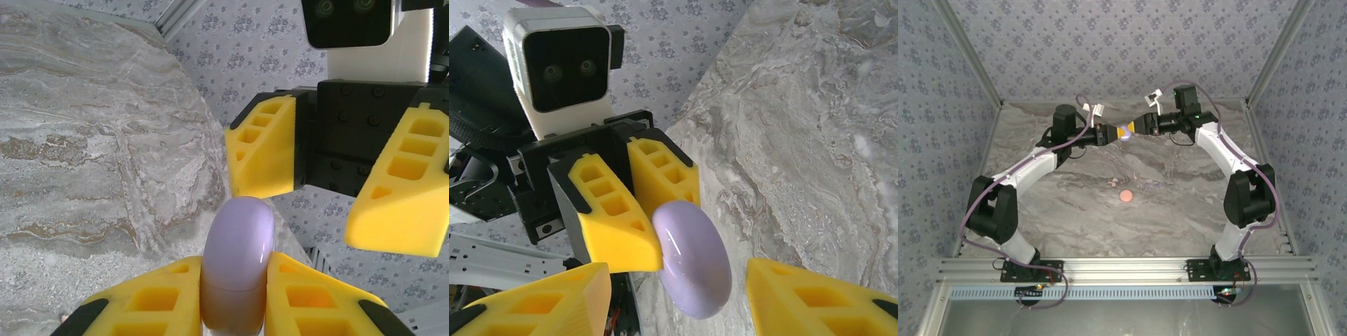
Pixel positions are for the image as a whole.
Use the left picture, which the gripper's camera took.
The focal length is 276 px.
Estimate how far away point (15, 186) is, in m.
0.279
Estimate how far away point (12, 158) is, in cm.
28.9
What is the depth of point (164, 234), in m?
0.399
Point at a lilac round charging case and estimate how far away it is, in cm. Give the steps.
Position in the image: (238, 231)
Endpoints: (202, 262), (265, 271)
Size in the image = √((265 − 202)² + (271 − 262)²) = 64 px
Physical size ≈ 1.9 cm
Distance = focal length × physical size ÷ size in the image = 276 × 1.9 ÷ 64 = 8.2 cm
